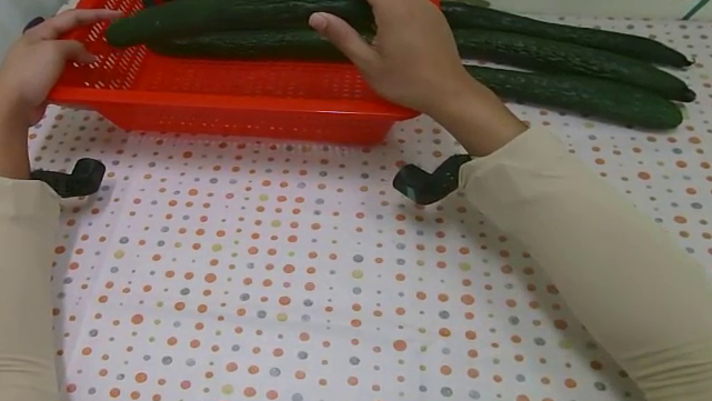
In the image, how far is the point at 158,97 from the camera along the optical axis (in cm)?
53.2

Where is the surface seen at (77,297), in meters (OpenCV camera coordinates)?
(-0.241, 0.094, 0.440)

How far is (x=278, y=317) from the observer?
17.10 inches

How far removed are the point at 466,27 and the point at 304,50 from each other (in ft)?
0.576

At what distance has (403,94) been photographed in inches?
14.81

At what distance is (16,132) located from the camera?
406 mm

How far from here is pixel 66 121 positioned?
54.3 centimetres

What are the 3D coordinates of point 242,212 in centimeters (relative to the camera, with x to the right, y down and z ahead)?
(-10.6, 1.3, 48.7)

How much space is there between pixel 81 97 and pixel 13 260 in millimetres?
197

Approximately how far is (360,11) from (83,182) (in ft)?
0.962

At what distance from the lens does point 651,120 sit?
51.1 centimetres

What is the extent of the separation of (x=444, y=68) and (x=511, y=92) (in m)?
0.185

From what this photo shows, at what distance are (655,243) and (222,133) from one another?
38.8cm

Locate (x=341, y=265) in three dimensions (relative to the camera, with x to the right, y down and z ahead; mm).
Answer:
(-14, 61, 459)

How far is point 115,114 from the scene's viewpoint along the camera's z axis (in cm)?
52.1

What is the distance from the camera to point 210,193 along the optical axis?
0.498 meters

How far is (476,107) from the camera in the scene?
36.9 centimetres
